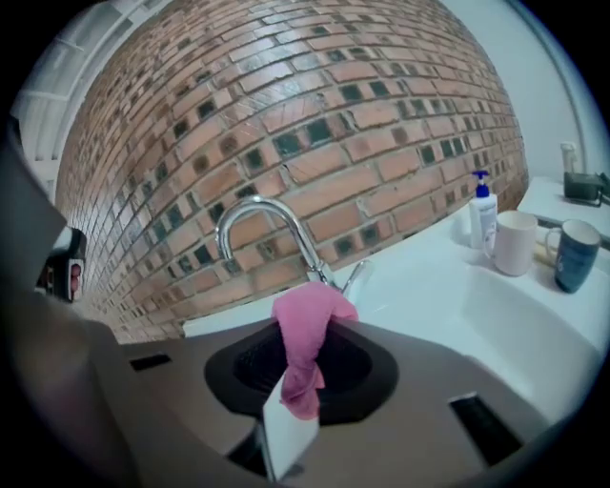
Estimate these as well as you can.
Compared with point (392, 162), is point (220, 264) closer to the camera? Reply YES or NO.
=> NO
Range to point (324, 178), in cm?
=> 27.1
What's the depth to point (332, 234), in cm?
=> 30.6
